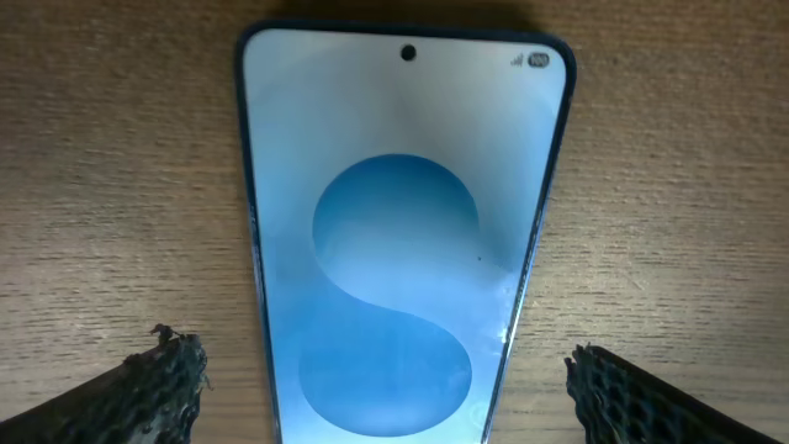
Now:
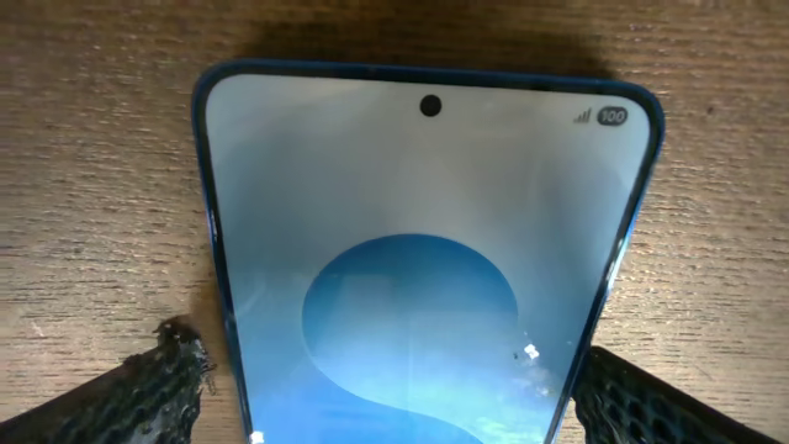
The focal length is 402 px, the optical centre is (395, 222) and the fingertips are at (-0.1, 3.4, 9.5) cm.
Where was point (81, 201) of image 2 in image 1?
[138, 137]
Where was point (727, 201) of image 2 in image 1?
[635, 134]
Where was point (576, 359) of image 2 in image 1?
[526, 261]
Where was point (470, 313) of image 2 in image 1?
[440, 221]
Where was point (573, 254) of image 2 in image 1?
[516, 172]
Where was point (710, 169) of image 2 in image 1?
[619, 108]
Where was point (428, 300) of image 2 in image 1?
[407, 210]
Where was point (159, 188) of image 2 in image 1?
[200, 125]
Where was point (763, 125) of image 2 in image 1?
[654, 73]
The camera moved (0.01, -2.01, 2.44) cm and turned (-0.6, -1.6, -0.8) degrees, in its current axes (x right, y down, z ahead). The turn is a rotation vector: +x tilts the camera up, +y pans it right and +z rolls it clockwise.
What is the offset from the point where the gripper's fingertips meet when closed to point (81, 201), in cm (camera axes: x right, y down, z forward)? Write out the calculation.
Match in image 1: (138, 137)
Lens distortion: small
Without the rotation = (138, 137) rotated by (0.6, 1.6, 0.8) degrees = (154, 131)
Shift in x = 154 − 81 = 73 px
Pixels from centre = 154 − 395 = -241 px
Depth = (focal length × move right − pixels from centre × move ahead) ÷ shift = (402 × 0.01 − (-241) × 2.44) ÷ 73 = (4.02 − (-588.04)) ÷ 73 = 592.06 ÷ 73 = 8.1 cm
Right of the camera = (x − centre x) × depth ÷ focal length = (81 − 395) × 8.1 ÷ 402 = -6.3 cm
Down from the camera = (y − centre y) × depth ÷ focal length = (201 − 222) × 8.1 ÷ 402 = -0.4 cm
Offset = (right, down, depth) − fingertips = (-6.3, -0.4, 8.1) − (-0.1, 3.4, 9.5) = (-6.2, -3.8, -1.4) cm
Between the fingers? no
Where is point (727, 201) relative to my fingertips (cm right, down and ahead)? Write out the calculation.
Match in image 1: (635, 134)
Lens distortion: small
Without the rotation = (635, 134) rotated by (0.6, 1.6, 0.8) degrees = (652, 132)
Shift in x = 652 − 727 = -75 px
Pixels from centre = 652 − 395 = 257 px
Depth = (focal length × move right − pixels from centre × move ahead) ÷ shift = (402 × 0.01 − 257 × 2.44) ÷ (-75) = (4.02 − 627.08) ÷ (-75) = -623.06 ÷ (-75) = 8.3 cm
Right of the camera = (x − centre x) × depth ÷ focal length = (727 − 395) × 8.3 ÷ 402 = 6.9 cm
Down from the camera = (y − centre y) × depth ÷ focal length = (201 − 222) × 8.3 ÷ 402 = -0.4 cm
Offset = (right, down, depth) − fingertips = (6.9, -0.4, 8.3) − (-0.1, 3.4, 9.5) = (7.0, -3.8, -1.2) cm
Between the fingers? no
